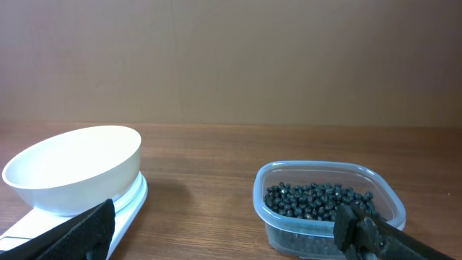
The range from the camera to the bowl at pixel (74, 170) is thirty-eight centimetres.
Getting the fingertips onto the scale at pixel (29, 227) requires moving twenty-six centimetres left, seventeen centimetres down and fifteen centimetres forward.
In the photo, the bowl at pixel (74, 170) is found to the left of the gripper.
